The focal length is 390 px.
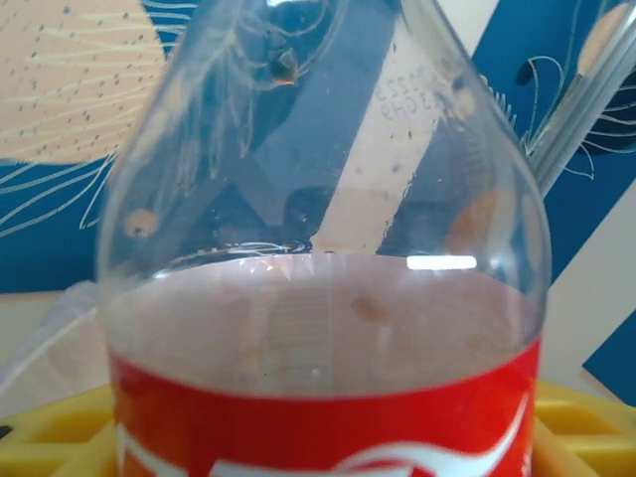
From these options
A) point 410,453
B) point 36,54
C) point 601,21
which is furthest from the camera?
point 601,21

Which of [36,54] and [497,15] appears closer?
[36,54]

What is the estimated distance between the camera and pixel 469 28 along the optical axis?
0.450 m

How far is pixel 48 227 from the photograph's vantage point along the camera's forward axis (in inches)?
14.20

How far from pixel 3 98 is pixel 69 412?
12.77 inches

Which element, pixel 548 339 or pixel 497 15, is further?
pixel 548 339

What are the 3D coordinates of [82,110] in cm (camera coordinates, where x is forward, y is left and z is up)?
(32.0, 19.5, 10.5)

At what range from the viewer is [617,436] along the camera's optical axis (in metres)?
0.061

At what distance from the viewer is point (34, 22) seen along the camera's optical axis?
276 millimetres

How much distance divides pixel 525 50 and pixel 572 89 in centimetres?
16.0

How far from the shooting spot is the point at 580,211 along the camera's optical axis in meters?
0.634

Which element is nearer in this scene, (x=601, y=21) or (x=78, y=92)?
(x=78, y=92)

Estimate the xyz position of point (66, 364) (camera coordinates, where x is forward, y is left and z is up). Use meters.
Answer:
(0.177, 0.116, -0.058)

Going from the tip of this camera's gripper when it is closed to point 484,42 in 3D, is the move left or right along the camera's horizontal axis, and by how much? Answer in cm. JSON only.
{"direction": "right", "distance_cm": 20.0}

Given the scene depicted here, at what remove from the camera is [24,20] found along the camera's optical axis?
273 millimetres

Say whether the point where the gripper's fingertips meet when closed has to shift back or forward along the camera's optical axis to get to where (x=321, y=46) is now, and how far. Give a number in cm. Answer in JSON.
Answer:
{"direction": "forward", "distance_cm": 14.7}

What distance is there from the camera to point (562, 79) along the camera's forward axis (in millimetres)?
582

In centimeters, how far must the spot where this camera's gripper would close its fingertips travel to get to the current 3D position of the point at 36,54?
33.2

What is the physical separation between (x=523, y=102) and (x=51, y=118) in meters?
0.586

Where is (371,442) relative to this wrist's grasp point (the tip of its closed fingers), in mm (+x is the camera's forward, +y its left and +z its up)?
(-59, -3, 17)

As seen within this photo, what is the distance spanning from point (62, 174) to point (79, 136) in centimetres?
3.9

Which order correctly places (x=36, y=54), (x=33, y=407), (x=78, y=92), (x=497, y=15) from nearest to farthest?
(x=33, y=407), (x=36, y=54), (x=78, y=92), (x=497, y=15)

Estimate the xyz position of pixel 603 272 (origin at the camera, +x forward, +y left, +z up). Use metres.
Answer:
(0.605, -0.446, -0.055)

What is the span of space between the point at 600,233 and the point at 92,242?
707 millimetres

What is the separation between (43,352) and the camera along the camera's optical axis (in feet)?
0.537

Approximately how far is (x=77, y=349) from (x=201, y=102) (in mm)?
150

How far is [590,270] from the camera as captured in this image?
62.1cm
